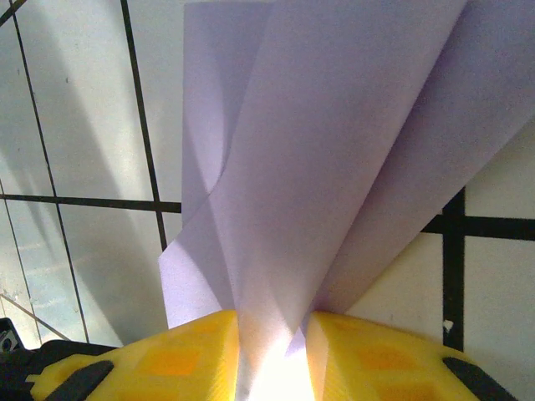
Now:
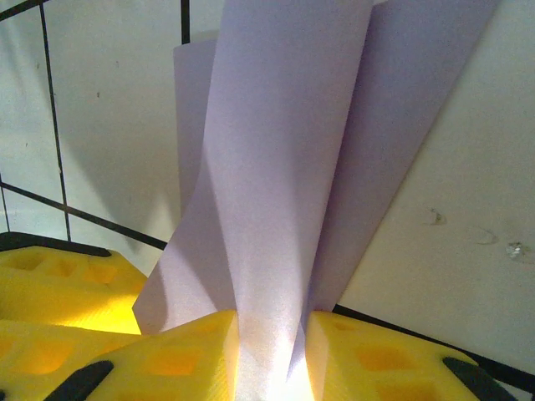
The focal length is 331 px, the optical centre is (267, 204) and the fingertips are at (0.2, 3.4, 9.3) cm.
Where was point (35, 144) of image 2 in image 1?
[26, 148]
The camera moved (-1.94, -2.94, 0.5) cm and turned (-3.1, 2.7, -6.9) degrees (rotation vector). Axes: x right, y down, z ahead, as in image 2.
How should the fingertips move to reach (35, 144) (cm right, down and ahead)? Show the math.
Same point in image 1: (26, 148)
Lens distortion: small
Without the rotation = (26, 148) rotated by (3.1, -2.7, 6.9) degrees = (8, 96)
Parallax in y = 96 - 144 = -48 px
Pixels from centre = 96 - 204 = -108 px
Depth = (focal length * move down - pixels from centre * move ahead) / parallax = (331 * (-2.94) - (-108) * 0.5) / (-48) = (-973.14 - (-54)) / (-48) = -919.14 / (-48) = 19.1 cm
Right of the camera = (x - centre x) * depth / focal length = (35 - 267) * 19.1 / 331 = -13.4 cm
Down from the camera = (y - centre y) * depth / focal length = (144 - 204) * 19.1 / 331 = -3.5 cm
From the fingertips = (right, down, depth) - fingertips = (-13.4, -3.5, 19.1) - (0.2, 3.4, 9.3) = (-13.6, -6.9, 9.8) cm
Between the fingers? no
